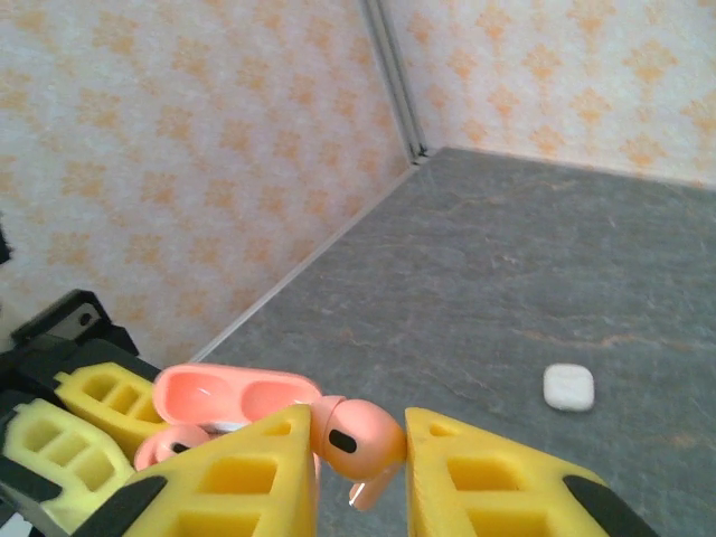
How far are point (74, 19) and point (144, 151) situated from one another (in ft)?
0.546

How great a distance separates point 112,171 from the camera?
23.16 inches

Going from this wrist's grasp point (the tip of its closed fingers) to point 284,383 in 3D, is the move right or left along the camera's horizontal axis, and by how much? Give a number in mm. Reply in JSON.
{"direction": "left", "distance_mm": 27}

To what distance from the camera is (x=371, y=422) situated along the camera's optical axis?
0.085 meters

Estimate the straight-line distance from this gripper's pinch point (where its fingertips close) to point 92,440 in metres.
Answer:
0.109

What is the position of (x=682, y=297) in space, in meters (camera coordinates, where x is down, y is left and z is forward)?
(0.035, -0.347, 0.469)

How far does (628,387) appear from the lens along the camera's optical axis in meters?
0.421

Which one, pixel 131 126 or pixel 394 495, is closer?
pixel 394 495

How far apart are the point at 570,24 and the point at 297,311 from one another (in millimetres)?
546

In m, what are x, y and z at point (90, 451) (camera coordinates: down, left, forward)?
(0.062, 0.091, 0.144)

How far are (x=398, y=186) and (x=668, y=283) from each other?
469mm

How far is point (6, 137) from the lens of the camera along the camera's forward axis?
1.660ft

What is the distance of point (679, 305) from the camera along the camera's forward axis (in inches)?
18.21

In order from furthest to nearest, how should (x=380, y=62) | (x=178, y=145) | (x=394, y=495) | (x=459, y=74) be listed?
(x=380, y=62), (x=459, y=74), (x=178, y=145), (x=394, y=495)

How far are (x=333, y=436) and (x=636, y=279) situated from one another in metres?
0.528

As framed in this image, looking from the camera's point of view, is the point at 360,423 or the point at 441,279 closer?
the point at 360,423

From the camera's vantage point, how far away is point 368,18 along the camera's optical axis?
29.96 inches

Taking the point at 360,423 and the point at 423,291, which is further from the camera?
the point at 423,291

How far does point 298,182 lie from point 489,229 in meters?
0.347

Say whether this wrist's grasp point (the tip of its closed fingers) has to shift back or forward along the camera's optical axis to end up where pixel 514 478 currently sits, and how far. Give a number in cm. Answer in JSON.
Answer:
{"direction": "back", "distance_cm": 2.4}

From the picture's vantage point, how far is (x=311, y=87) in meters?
0.742

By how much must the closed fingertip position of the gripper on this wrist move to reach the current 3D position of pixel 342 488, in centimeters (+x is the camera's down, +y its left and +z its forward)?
(19.5, 2.1, 35.4)

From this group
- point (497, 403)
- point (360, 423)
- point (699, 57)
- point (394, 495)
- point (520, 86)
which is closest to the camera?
point (360, 423)

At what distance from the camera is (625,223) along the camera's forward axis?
57.0cm

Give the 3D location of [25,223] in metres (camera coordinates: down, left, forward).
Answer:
(-0.052, 0.424, 0.544)

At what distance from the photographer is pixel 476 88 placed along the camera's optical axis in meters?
0.740
